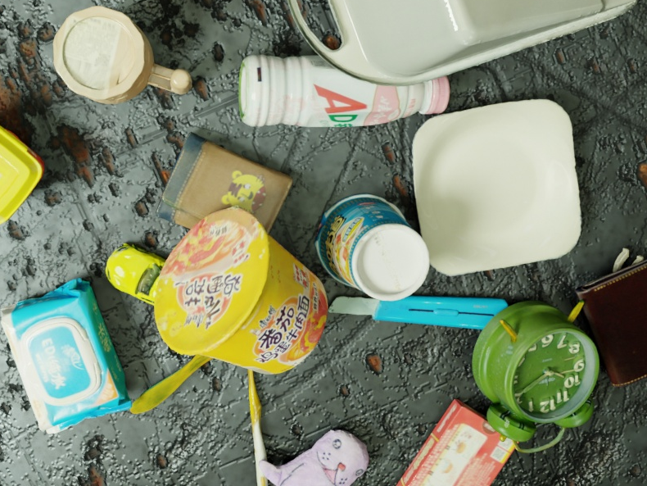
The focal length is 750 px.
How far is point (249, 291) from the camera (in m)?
0.640
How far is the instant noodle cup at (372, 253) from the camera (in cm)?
71.5
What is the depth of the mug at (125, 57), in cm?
68.5
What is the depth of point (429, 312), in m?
0.762
